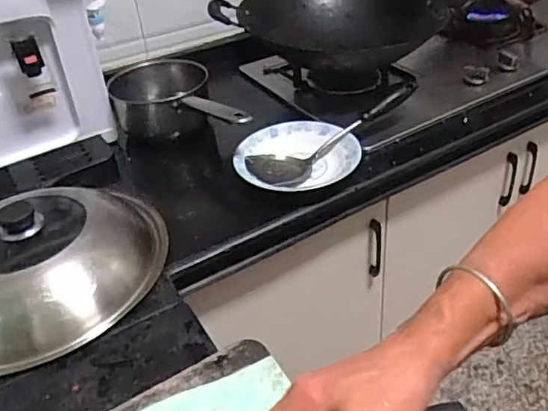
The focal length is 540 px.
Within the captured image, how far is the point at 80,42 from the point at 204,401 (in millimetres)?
610

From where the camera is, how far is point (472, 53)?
43.51 inches

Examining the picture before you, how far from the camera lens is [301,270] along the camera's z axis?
896 millimetres

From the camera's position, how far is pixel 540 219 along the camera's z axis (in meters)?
0.381

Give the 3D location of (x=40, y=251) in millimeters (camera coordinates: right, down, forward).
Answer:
(-292, 56, 701)

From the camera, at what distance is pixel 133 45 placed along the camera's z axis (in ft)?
3.682

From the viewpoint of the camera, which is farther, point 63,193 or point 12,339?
point 63,193

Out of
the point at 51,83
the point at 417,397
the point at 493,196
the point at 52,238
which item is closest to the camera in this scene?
the point at 417,397

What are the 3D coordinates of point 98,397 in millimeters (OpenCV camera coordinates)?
(-175, 190, 570)

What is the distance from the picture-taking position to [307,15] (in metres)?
1.118

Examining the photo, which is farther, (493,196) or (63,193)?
(493,196)

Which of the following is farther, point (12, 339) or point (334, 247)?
point (334, 247)

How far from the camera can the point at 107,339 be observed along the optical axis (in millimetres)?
621

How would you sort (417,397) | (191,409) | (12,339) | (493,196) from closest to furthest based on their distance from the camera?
(417,397) < (191,409) < (12,339) < (493,196)

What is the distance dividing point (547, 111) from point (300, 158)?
0.496 meters

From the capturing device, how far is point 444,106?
969 mm

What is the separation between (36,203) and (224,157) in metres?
0.338

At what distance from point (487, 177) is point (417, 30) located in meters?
0.312

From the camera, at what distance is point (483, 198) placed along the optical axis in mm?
1057

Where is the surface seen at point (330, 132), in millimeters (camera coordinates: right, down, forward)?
(93, -120, 871)

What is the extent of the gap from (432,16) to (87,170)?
2.241 ft

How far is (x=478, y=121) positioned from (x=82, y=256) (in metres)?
0.678

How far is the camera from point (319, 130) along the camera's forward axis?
2.889ft
